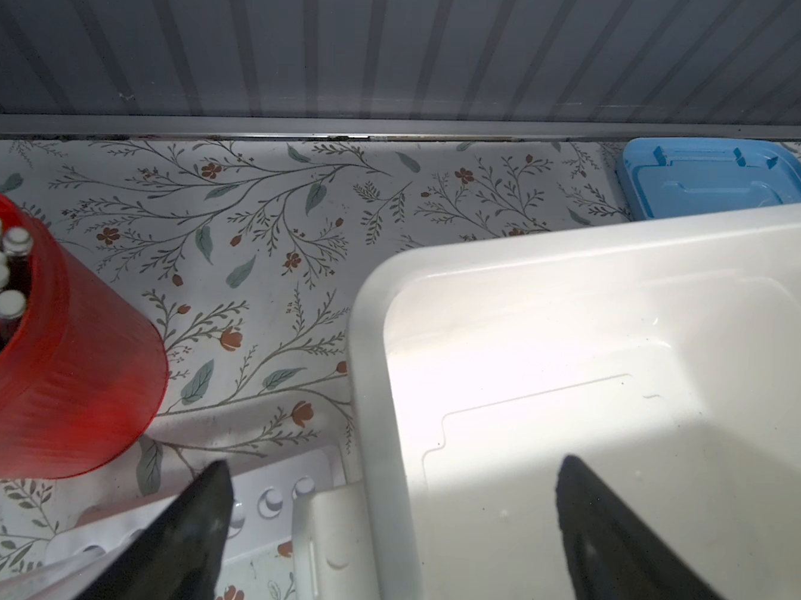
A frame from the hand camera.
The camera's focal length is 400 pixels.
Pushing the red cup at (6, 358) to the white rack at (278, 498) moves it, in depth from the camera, farther
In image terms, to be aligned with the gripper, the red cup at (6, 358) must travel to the right.
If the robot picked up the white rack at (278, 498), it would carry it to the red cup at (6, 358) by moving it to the left in the frame.
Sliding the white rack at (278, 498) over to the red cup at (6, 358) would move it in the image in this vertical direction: up.
